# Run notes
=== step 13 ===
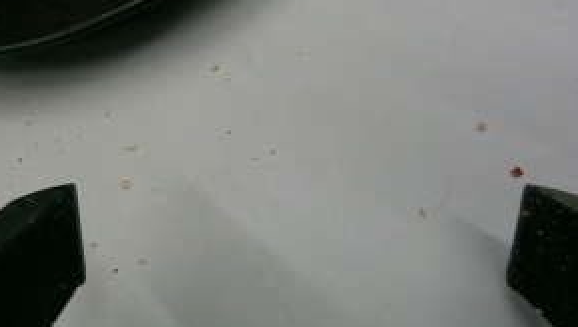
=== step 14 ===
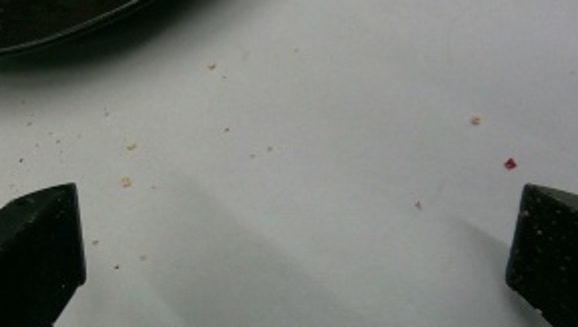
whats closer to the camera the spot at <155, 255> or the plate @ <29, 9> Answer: the spot at <155, 255>
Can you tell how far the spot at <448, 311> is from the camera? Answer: 0.102m
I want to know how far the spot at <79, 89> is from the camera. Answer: 0.153m
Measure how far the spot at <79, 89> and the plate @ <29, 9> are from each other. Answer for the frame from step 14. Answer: 0.043m
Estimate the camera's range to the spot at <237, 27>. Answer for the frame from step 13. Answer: 0.159m
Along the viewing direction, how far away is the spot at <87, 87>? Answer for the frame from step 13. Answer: 0.152m
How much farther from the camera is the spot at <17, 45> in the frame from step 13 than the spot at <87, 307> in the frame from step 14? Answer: 0.022m
